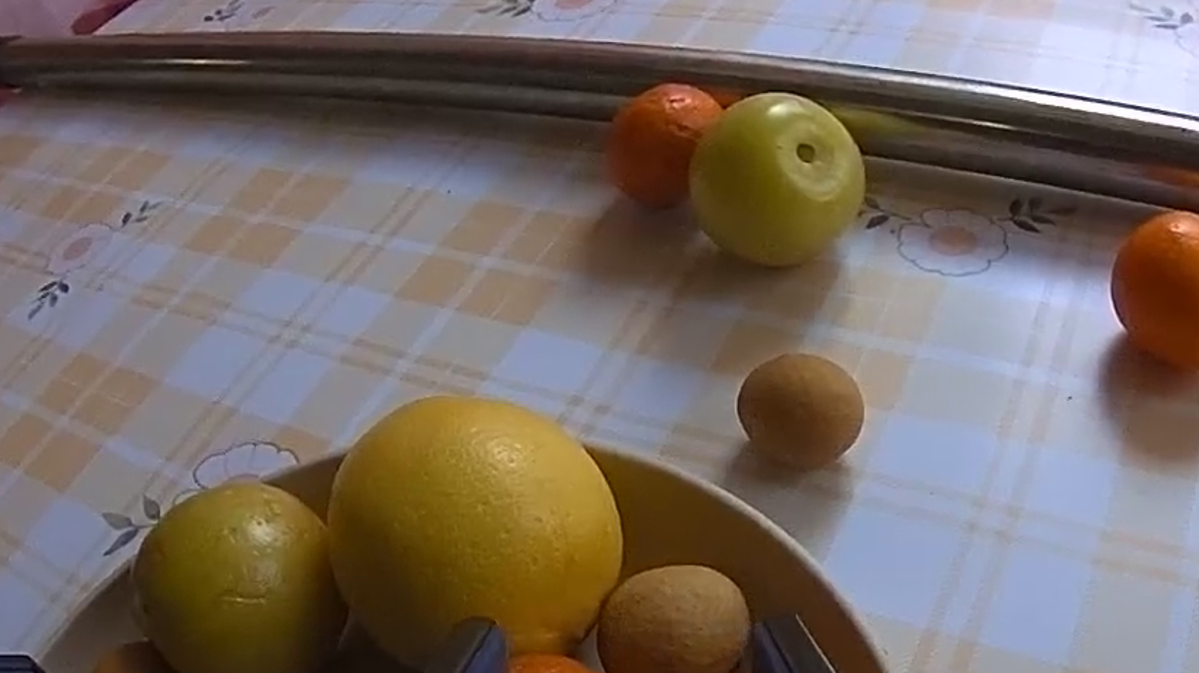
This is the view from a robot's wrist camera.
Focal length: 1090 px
Query: Dragging the mouse pointer from the green apple located at (780,172) to the orange located at (1185,278) in this image, which way would it move, left or right?
Result: Right
Query: Which direction, right or left, is a sideways-moving arm going if it passes over the small brown fruit located at (796,401) before the orange located at (1185,278)?
Result: Right
Query: Seen through the back of a slide of this image, which side holds the green apple located at (780,172), right or left?
Result: Left
